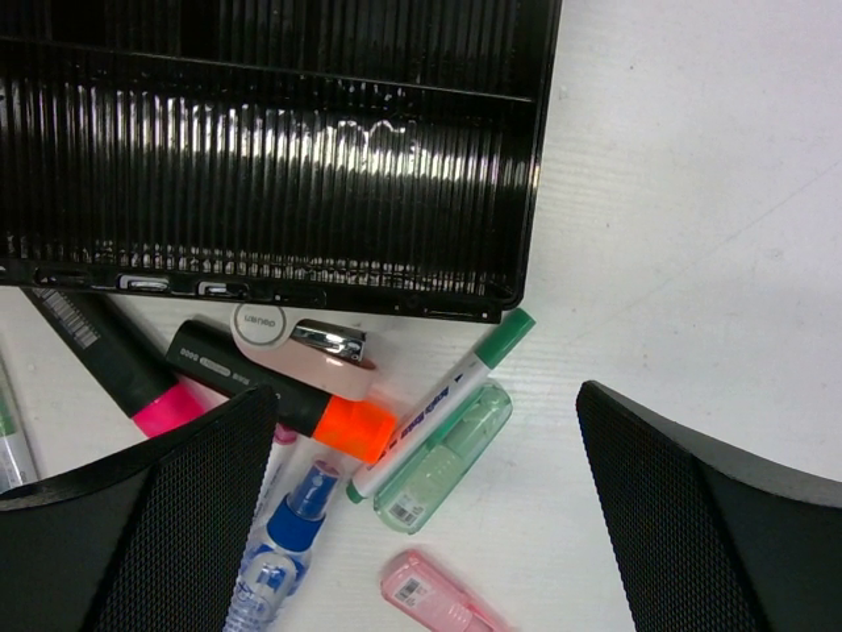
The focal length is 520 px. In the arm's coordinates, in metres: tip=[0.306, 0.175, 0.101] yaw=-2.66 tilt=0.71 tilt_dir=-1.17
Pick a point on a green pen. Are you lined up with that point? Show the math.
Green pen: at (454, 383)
Spot straight below the gripper: (415, 328)
Gap right in the image ≈ 0.018 m
Gap up in the image ≈ -0.026 m
Image right, in the arm's axes = (cos(yaw), sin(yaw)) = (cos(-2.66), sin(-2.66)) = (-0.886, -0.463)
Image up, in the arm's axes = (-sin(yaw), cos(yaw)) = (0.463, -0.886)
Move = gap right · image right + gap up · image up = 0.018 · (-0.886, -0.463) + (-0.026) · (0.463, -0.886) = (-0.028, 0.015) m
Target = tip + move = (0.306, 0.175) + (-0.028, 0.015) = (0.278, 0.190) m
Length of the move = √((-0.028)² + 0.015²) = 0.032 m
Lined up (within 0.02 m)? 0.032 ≥ 0.02, so no
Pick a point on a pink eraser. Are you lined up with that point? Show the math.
Pink eraser: at (433, 593)
Spot straight below the gripper: (415, 328)
Gap right in the image ≈ 0.009 m
Gap up in the image ≈ -0.134 m
Image right, in the arm's axes = (cos(yaw), sin(yaw)) = (cos(-2.66), sin(-2.66)) = (-0.886, -0.463)
Image up, in the arm's axes = (-sin(yaw), cos(yaw)) = (0.463, -0.886)
Move = gap right · image right + gap up · image up = 0.009 · (-0.886, -0.463) + (-0.134) · (0.463, -0.886) = (-0.070, 0.115) m
Target = tip + move = (0.306, 0.175) + (-0.070, 0.115) = (0.236, 0.290) m
Length of the move = √((-0.070)² + 0.115²) = 0.135 m
Lined up (within 0.02 m)? 0.135 ≥ 0.02, so no
